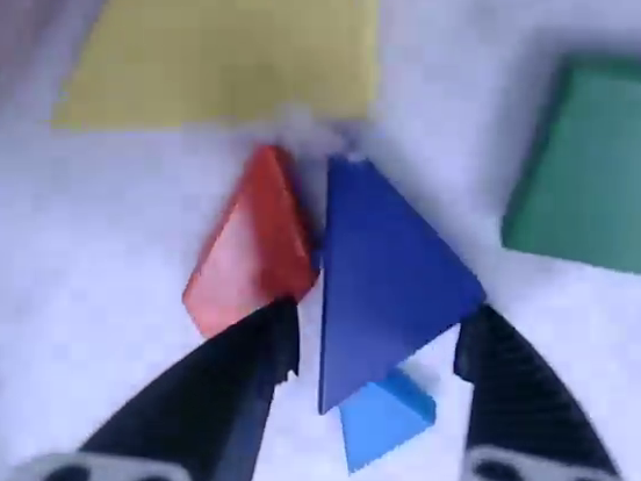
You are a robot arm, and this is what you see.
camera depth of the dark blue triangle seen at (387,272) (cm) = 10.7
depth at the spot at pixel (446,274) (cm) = 10.8
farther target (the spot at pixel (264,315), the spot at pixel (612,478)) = spot at pixel (264,315)
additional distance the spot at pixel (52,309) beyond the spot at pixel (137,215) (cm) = 2.6
